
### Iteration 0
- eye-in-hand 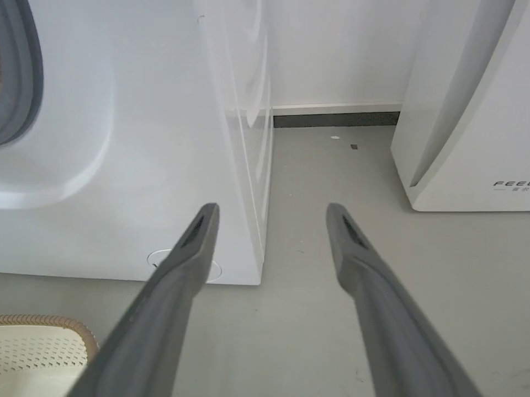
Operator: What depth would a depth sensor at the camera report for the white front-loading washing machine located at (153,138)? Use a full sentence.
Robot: The scene depth at the white front-loading washing machine located at (153,138) is 24.2 cm.

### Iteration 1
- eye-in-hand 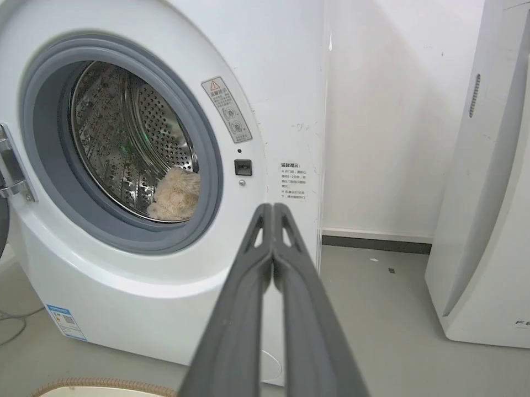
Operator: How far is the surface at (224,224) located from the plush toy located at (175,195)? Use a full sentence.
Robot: As the crow flies, the surface at (224,224) to the plush toy located at (175,195) is 19.6 cm.
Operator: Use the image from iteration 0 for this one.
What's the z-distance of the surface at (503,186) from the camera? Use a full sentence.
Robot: In camera coordinates, the surface at (503,186) has a depth of 47.9 cm.
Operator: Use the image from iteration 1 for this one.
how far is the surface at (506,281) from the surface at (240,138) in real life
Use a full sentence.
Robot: Taking depth into account, the surface at (240,138) and the surface at (506,281) are 56.5 cm apart.
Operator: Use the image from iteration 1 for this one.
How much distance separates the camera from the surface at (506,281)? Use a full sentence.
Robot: The surface at (506,281) appears at a camera distance of 49.9 cm.
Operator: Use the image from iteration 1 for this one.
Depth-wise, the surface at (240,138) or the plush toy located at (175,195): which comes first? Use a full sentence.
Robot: The nearer to the camera, of the surface at (240,138) and the plush toy located at (175,195), is the surface at (240,138).
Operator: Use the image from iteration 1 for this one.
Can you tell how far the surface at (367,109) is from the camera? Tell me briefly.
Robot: The depth of the surface at (367,109) is 74.6 cm.
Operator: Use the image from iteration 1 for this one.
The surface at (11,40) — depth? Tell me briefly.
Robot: The scene depth at the surface at (11,40) is 35.7 cm.
